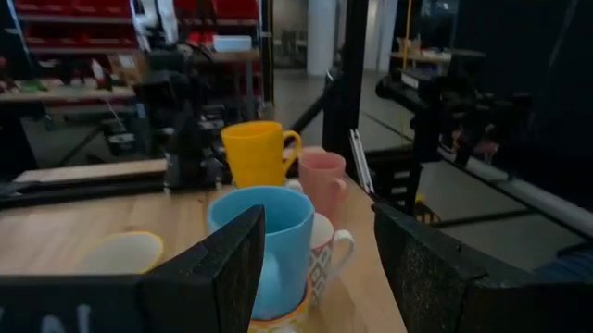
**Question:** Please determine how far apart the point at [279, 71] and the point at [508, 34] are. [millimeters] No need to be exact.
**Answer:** 3605 mm

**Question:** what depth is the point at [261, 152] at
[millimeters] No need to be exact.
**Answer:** 424 mm

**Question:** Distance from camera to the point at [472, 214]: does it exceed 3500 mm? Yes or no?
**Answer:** no

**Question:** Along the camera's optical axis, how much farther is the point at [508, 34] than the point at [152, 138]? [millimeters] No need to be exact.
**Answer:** 1781 mm

